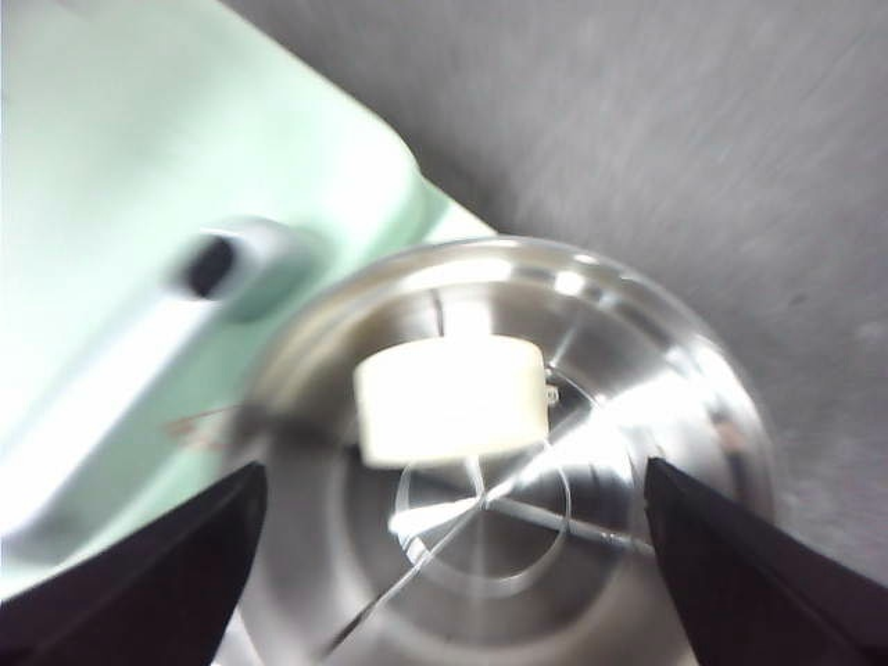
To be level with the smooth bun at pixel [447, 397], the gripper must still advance 59 mm.
